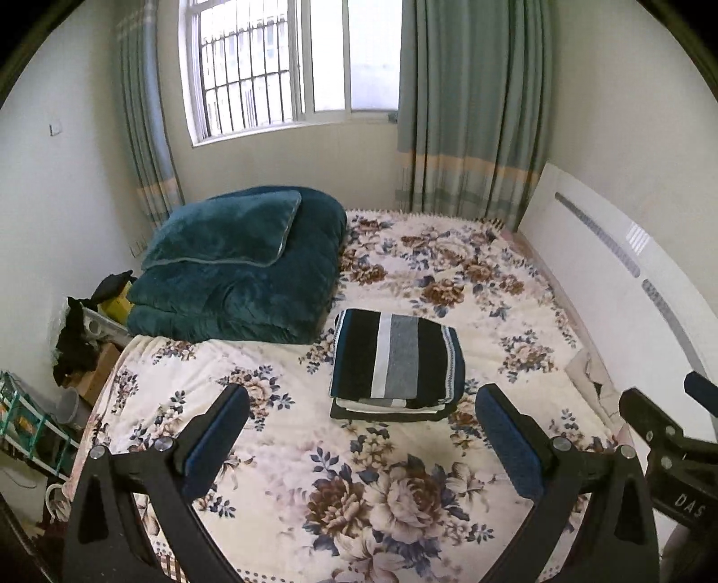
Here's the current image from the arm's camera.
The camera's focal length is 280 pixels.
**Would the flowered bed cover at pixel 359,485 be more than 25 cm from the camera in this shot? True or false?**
true

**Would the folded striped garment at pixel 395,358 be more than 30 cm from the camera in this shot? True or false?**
true

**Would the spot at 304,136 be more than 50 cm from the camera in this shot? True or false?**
true

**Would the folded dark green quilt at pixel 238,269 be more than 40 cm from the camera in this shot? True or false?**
true

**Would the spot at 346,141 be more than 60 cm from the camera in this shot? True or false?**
true

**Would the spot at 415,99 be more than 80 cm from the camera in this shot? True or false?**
true

